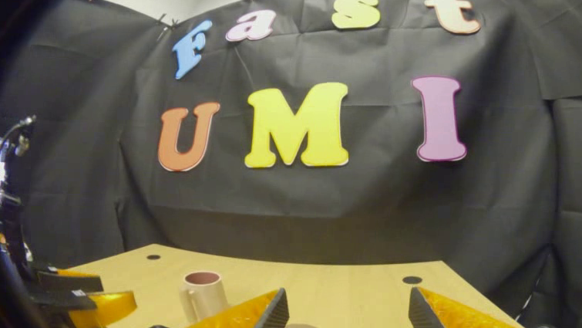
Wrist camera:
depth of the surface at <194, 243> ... 29.9 inches.
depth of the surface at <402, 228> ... 22.8 inches.
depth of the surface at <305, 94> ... 27.7 inches.
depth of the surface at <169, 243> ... 29.5 inches.
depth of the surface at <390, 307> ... 14.8 inches.
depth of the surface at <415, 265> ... 21.5 inches.
